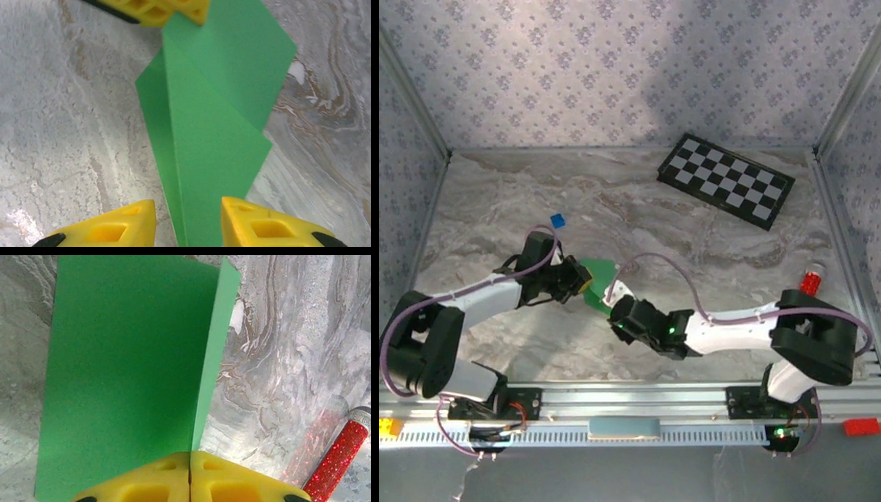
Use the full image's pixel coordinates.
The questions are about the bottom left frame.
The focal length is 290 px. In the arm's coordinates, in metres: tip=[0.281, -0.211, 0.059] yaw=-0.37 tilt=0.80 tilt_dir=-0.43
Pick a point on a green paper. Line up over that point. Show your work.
Green paper: pixel (122, 372)
Going straight down, the gripper lands at: (139, 429)
Gap right in the image ≈ 0.000 m
Gap up in the image ≈ 0.022 m
Image right, in the arm's axes = (cos(yaw), sin(yaw)) = (cos(-0.37), sin(-0.37)) = (0.932, -0.362)
Image up, in the arm's axes = (-sin(yaw), cos(yaw)) = (0.362, 0.932)
Move = gap right × image right + gap up × image up = 0.000 × (0.932, -0.362) + 0.022 × (0.362, 0.932) = (0.008, 0.021) m
New position = tip + move = (0.281, -0.211) + (0.008, 0.021) = (0.289, -0.190) m
Length of the move = √(0.008² + 0.021²) = 0.022 m
Lined up to begin with (within 0.02 m)? 0.022 ≥ 0.02, so no
